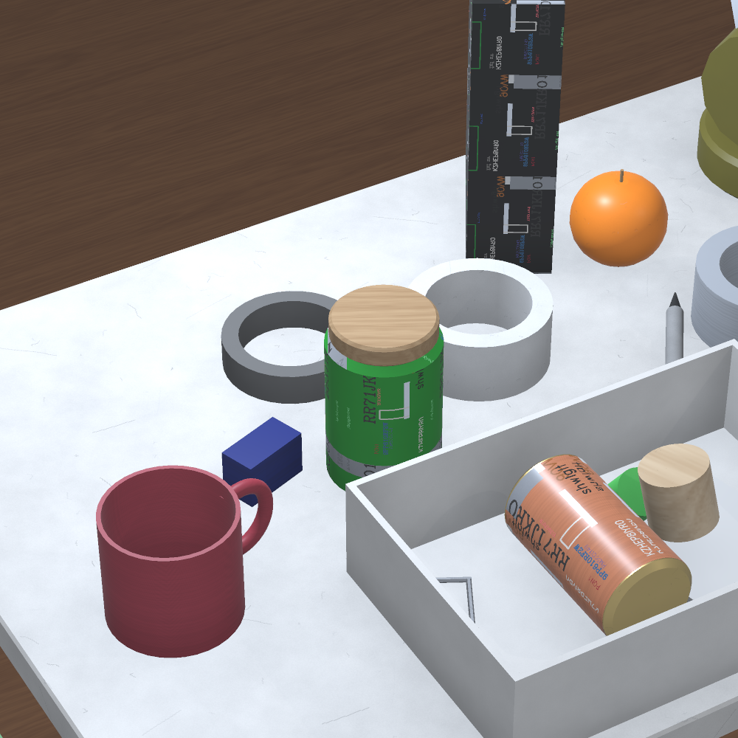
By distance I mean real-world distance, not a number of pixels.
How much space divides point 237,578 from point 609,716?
9.67 inches

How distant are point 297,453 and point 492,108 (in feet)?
0.967

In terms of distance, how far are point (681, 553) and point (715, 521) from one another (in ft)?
0.138

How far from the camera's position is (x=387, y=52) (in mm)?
3617

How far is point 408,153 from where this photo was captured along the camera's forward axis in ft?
11.201

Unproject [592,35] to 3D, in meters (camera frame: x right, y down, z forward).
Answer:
(0.318, -0.475, 3.651)

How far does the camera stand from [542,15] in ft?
5.813

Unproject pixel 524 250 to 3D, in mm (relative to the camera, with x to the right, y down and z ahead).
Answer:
(115, -88, 1896)

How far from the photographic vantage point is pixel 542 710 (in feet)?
4.922

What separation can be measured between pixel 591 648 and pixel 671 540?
15.2 centimetres

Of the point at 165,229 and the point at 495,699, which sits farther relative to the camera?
the point at 165,229

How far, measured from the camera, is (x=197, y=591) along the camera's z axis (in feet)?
5.132

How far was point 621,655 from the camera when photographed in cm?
151.0

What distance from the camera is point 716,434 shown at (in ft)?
5.767

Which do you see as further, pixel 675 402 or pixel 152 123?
pixel 152 123

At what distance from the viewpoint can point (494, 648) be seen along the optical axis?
1493mm
